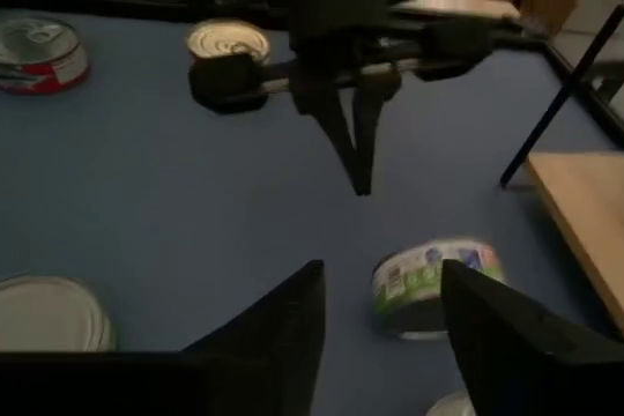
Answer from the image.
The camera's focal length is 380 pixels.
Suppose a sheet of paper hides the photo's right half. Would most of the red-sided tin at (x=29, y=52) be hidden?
no

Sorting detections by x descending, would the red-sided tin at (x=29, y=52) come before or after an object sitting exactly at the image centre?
after

